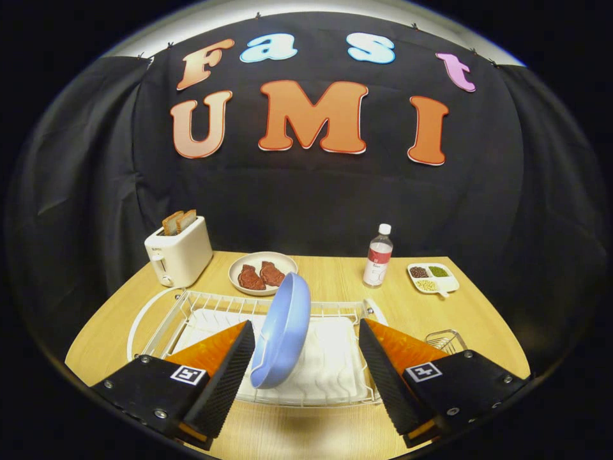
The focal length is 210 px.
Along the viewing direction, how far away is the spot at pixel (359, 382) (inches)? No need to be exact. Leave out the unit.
10
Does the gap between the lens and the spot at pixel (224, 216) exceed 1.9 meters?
no
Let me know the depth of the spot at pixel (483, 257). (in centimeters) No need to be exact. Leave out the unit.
69
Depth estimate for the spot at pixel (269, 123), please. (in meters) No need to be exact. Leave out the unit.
0.60
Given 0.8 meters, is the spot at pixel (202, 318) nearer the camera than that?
yes
